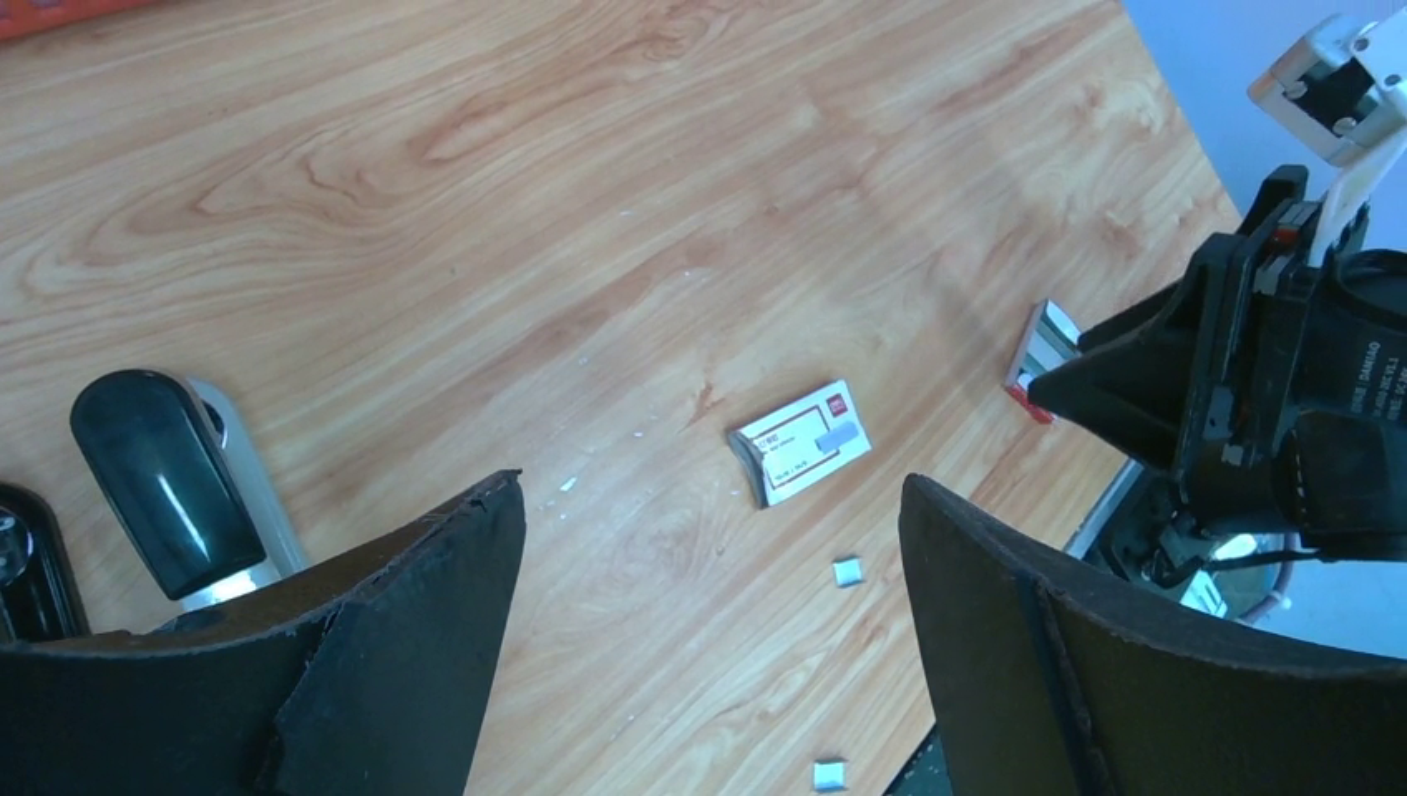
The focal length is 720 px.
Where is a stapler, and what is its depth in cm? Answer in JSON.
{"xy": [168, 488], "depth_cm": 19.3}
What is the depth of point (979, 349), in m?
0.424
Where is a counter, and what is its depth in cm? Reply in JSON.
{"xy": [498, 199], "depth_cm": 30.9}
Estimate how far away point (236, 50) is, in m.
0.272
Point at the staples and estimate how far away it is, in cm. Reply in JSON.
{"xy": [847, 572], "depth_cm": 35.5}
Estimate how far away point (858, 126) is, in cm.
41.2
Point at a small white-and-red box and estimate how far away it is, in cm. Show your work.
Pixel: (800, 441)
Edge pixels: (784, 405), (821, 479)
Size in pixels = √((821 − 784)² + (479 − 405)²) = 83 px
Real size ≈ 4.0 cm
Depth = focal length × real size / size in pixels = 720 × 4.0 / 83 = 34.7 cm
